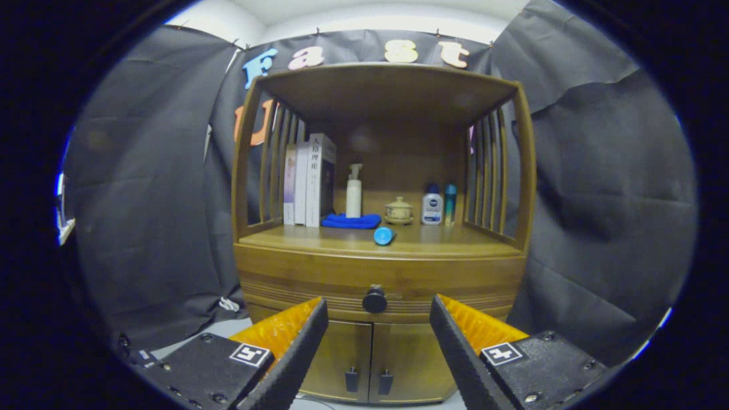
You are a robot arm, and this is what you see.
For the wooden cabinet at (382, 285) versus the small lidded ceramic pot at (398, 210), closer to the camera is the wooden cabinet.
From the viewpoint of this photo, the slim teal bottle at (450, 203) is 64 centimetres away.
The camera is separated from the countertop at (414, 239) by 45 centimetres.
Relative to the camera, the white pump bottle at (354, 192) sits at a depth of 67 centimetres.
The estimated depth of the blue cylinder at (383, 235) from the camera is 40 centimetres.
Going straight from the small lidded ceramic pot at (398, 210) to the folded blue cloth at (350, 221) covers 15 centimetres.
